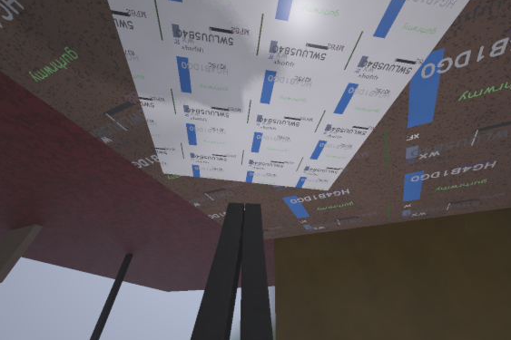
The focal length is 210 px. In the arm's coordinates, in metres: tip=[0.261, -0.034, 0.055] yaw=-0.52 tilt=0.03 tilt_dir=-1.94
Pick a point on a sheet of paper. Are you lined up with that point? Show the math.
Sheet of paper: pixel (281, 34)
Spot straight below the gripper: (253, 115)
Offset right in the picture ≈ 0.020 m
Offset up in the picture ≈ 0.070 m
Picture right, in the arm's axes = (cos(yaw), sin(yaw)) = (cos(-0.52), sin(-0.52)) = (0.868, -0.497)
Picture up, in the arm's axes = (-sin(yaw), cos(yaw)) = (0.497, 0.868)
Move = offset right × picture right + offset up × picture up = 0.020 × (0.868, -0.497) + 0.070 × (0.497, 0.868) = (0.052, 0.051) m
New position = tip + move = (0.261, -0.034) + (0.052, 0.051) = (0.313, 0.017) m
Length of the move = √(0.052² + 0.051²) = 0.073 m
Lined up (within 0.02 m)? 0.073 ≥ 0.02, so no
